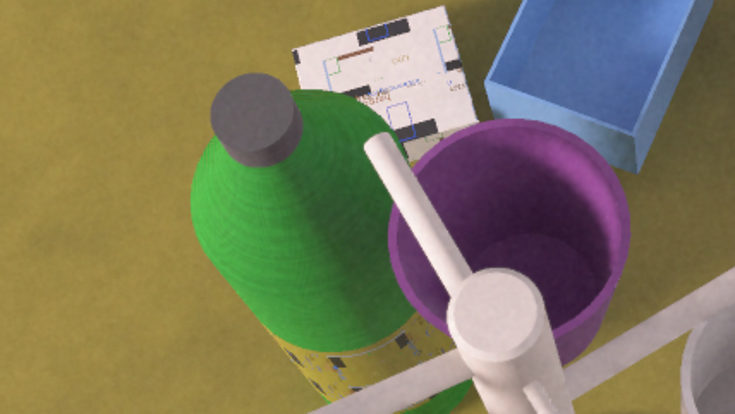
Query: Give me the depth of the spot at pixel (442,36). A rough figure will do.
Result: around 93 centimetres
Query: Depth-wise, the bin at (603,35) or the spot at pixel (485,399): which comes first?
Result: the spot at pixel (485,399)
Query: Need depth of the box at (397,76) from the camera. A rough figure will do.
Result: around 92 centimetres
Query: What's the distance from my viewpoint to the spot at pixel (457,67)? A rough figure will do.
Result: around 92 centimetres
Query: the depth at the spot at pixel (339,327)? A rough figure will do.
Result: around 71 centimetres
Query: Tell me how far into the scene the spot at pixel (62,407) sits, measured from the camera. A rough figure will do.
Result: around 92 centimetres
